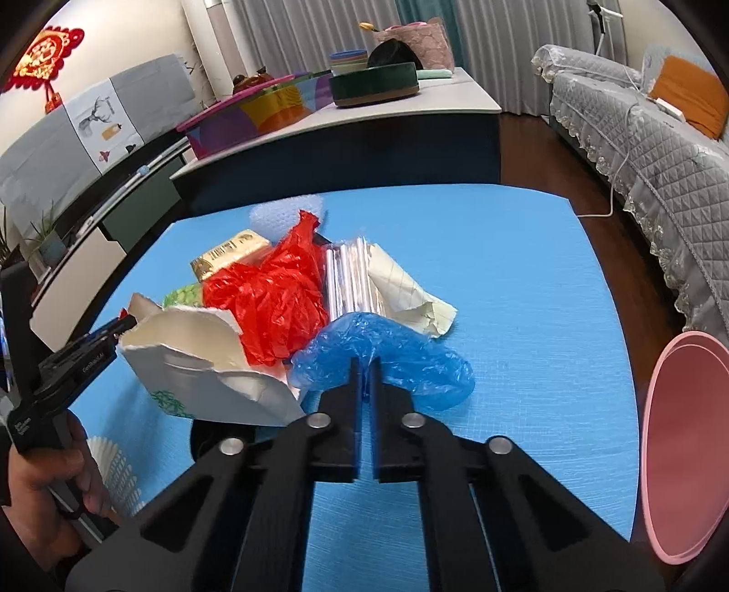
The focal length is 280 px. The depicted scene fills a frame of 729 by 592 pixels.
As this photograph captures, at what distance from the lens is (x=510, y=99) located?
142.7 centimetres

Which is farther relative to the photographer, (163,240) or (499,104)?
(499,104)

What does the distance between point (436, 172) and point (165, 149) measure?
65.42 inches

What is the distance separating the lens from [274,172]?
379mm

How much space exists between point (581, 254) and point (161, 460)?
16.52 inches

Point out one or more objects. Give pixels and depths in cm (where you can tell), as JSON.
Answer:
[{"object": "crinkled red plastic bag", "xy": [273, 300], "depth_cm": 16.6}, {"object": "torn white paper bag", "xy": [200, 359], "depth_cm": 9.8}, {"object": "crumpled blue plastic bag", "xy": [387, 357], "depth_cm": 12.4}, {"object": "pink bin", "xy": [683, 455]}]

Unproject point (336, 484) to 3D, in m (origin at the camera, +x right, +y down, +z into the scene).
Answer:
(-0.017, 0.110, 0.139)

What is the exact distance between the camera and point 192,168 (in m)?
0.40

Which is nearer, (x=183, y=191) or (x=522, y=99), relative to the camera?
(x=183, y=191)

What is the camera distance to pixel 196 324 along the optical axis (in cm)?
10.3

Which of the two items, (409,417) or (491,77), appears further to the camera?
(491,77)

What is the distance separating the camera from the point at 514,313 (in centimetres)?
18.6

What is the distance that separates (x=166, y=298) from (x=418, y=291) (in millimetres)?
262

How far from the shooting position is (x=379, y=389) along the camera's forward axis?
9.8 cm

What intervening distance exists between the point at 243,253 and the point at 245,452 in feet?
0.63

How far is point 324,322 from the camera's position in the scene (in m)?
0.19

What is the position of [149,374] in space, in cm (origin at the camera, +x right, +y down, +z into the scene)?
(-10.6, 3.7, 10.5)

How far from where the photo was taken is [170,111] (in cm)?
106.8
